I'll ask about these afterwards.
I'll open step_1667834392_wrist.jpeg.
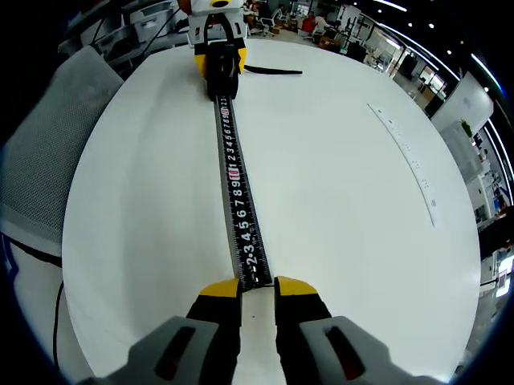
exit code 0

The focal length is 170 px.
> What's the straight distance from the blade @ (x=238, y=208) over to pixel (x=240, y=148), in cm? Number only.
6.9
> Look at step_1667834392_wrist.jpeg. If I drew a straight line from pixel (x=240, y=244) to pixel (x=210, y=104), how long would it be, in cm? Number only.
19.7
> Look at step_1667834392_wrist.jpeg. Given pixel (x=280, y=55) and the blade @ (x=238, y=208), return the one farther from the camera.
pixel (x=280, y=55)
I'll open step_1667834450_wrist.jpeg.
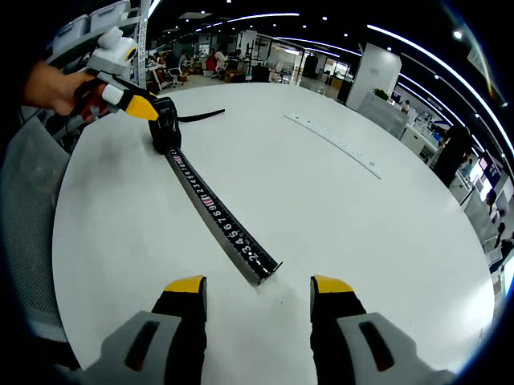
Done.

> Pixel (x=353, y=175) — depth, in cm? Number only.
28.3
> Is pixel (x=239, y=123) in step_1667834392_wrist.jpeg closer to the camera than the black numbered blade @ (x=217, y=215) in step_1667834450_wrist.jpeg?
no
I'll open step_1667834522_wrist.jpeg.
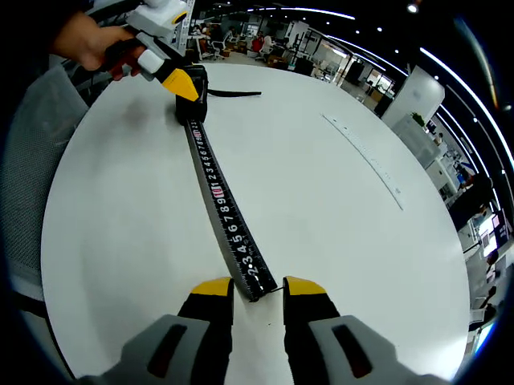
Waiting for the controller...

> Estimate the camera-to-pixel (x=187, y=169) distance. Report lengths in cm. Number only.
17.6
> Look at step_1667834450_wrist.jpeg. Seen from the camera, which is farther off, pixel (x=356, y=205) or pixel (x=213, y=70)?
pixel (x=213, y=70)
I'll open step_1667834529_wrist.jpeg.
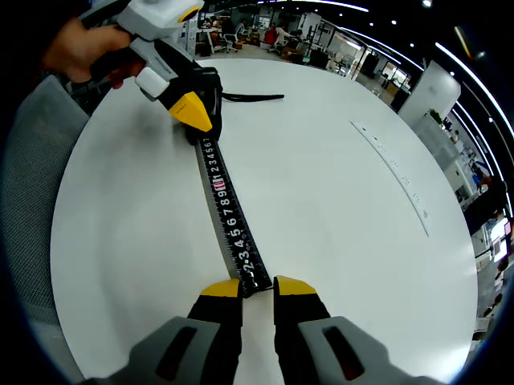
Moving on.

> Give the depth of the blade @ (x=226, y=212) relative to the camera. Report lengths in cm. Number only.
14.2
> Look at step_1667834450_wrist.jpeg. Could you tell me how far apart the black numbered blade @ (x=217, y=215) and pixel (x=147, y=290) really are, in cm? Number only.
10.6
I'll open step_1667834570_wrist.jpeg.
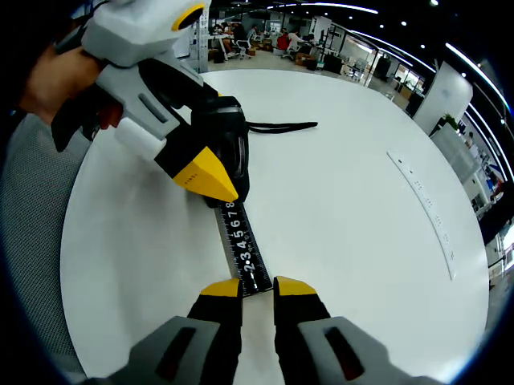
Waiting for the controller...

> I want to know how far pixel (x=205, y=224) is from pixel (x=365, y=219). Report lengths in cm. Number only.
17.3
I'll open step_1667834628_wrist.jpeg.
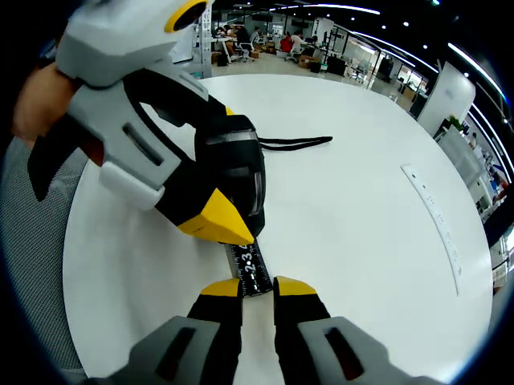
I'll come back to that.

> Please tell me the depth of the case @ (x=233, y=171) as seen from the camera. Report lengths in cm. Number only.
9.5
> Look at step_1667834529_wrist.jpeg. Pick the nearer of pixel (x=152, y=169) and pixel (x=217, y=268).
pixel (x=217, y=268)
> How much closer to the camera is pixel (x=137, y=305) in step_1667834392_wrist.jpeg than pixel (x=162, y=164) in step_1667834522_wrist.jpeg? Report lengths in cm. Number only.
6.8
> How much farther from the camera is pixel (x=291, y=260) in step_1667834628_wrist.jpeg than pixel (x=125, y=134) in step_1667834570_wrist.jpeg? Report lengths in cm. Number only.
7.2
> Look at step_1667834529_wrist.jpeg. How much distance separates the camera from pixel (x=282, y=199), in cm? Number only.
17.2
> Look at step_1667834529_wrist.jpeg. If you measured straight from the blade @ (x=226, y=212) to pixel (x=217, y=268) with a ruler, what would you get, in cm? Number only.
4.8
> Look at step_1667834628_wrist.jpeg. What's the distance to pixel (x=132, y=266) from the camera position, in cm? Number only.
11.7
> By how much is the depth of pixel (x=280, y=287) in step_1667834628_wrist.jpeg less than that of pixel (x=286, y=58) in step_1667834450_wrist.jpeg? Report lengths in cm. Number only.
394.9
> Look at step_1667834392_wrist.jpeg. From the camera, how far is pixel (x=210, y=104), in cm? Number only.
20.9
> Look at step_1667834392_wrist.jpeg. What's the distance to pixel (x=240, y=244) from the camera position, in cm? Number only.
13.0
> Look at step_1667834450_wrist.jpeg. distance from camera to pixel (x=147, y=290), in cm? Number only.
11.3
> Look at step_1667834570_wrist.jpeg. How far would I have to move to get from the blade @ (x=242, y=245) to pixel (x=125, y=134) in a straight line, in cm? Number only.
11.4
